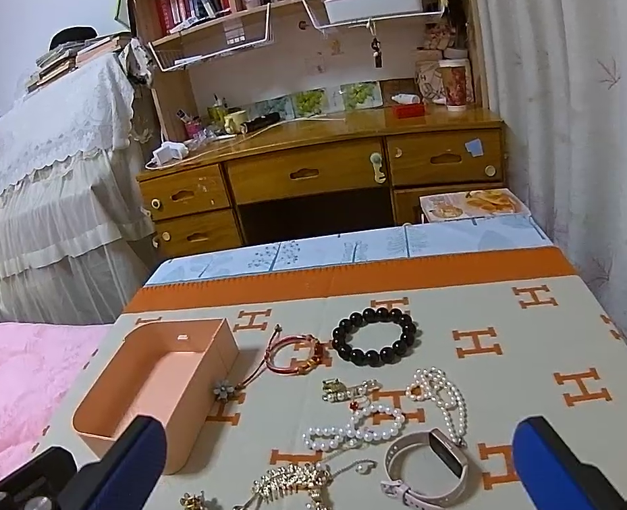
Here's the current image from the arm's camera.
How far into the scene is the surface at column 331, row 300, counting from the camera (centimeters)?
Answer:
The range from the camera to the surface at column 331, row 300 is 52 centimeters.
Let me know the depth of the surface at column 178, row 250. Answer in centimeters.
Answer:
Along the camera's viewing axis, the surface at column 178, row 250 is 144 centimeters out.
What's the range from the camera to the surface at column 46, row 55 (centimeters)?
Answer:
The range from the camera to the surface at column 46, row 55 is 137 centimeters.
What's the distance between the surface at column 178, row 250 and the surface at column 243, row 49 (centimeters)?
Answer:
The straight-line distance between the surface at column 178, row 250 and the surface at column 243, row 49 is 78 centimeters.
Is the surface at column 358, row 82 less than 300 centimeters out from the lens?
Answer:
Yep.
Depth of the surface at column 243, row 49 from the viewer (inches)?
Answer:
The range from the camera to the surface at column 243, row 49 is 55 inches.
